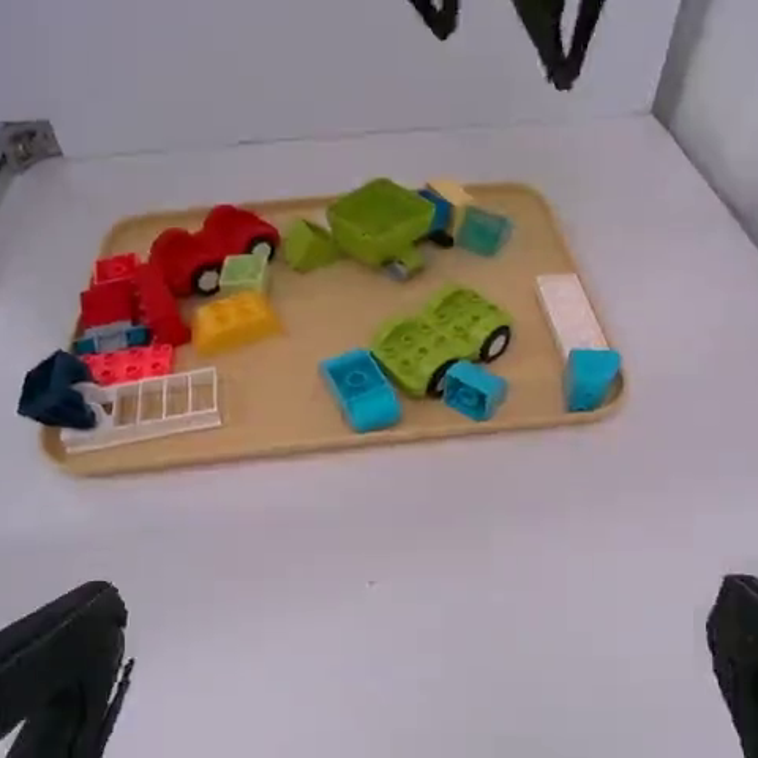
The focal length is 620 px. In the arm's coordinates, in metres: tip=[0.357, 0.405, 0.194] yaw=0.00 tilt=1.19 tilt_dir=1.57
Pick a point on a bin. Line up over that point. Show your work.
Bin: pixel (381, 221)
Where the gripper would land: below the picture
Error right in the picture ≈ -0.028 m
Error up in the picture ≈ 0.374 m
Picture right, in the arm's axes = (cos(yaw), sin(yaw)) = (cos(0.00), sin(0.00)) = (1.000, 0.000)
Picture up, in the arm's axes = (-sin(yaw), cos(yaw)) = (0.000, 1.000)
Move = error right * picture right + error up * picture up = -0.028 * (1.000, 0.000) + 0.374 * (0.000, 1.000) = (-0.028, 0.374) m
New position = tip + move = (0.357, 0.405) + (-0.028, 0.374) = (0.329, 0.779) m
Distance to move = sqrt((-0.028)^2 + 0.374^2) = 0.375 m
Already lined up (within 0.02 m)? 0.375 >= 0.02, so no
